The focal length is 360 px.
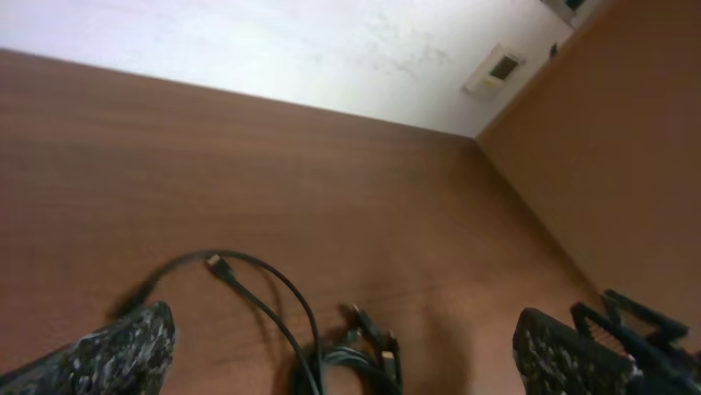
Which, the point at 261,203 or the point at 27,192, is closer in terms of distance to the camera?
the point at 27,192

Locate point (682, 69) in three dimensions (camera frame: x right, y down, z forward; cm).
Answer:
(68.1, -26.4, 72.4)

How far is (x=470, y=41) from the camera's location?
74.9cm

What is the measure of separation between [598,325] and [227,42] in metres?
0.588

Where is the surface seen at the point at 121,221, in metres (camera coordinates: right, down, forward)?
(-0.231, 0.023, 0.354)

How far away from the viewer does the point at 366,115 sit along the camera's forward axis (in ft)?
2.620

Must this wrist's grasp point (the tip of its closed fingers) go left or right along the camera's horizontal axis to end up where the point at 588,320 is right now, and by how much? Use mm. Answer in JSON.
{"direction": "right", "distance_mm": 246}

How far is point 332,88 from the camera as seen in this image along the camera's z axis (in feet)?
2.261

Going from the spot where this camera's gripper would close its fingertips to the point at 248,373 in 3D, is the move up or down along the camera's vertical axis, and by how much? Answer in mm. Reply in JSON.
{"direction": "down", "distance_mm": 127}

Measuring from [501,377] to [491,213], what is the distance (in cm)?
41.0

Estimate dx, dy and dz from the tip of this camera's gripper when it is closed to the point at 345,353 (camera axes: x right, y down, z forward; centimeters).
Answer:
(-0.5, 13.1, 28.2)

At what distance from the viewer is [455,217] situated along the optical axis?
715mm

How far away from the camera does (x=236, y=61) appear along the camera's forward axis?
55.7 centimetres

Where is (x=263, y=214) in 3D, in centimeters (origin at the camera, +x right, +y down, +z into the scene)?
(-11.3, 2.1, 45.7)

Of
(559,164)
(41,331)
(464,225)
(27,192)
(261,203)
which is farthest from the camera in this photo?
(559,164)

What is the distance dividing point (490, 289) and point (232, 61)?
570 millimetres

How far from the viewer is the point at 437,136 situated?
0.951 metres

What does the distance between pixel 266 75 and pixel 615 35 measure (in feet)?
2.641

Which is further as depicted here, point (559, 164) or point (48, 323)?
point (559, 164)

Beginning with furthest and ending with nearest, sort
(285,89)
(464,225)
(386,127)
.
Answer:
(386,127)
(464,225)
(285,89)

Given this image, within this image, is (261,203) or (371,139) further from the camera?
(371,139)

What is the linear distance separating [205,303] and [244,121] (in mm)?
311

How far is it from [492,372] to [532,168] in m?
0.652

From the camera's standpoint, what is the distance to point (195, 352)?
31.2 centimetres

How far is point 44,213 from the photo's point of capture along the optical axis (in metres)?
0.321

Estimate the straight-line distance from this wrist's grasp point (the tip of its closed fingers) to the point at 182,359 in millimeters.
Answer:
274

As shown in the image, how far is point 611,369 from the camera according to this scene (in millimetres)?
65
